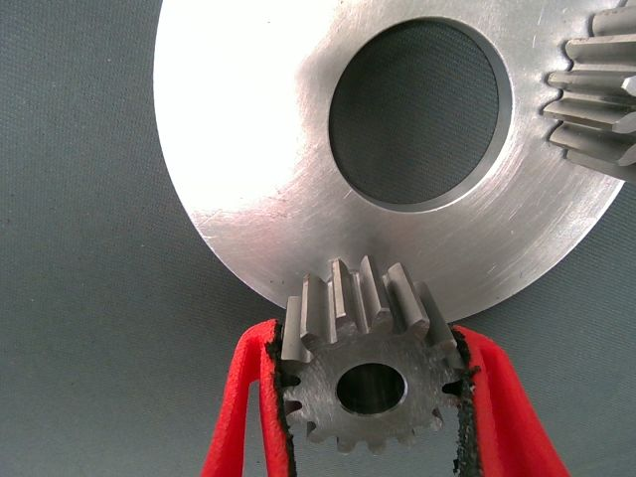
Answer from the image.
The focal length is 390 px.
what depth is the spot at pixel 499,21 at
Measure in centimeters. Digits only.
9.2

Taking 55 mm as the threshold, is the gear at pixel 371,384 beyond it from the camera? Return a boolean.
True

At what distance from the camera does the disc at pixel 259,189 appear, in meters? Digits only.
0.104

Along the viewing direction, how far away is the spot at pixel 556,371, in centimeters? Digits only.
15.5

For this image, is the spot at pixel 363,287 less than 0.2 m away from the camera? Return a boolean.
True

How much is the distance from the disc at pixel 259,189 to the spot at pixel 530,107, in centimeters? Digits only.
7.5

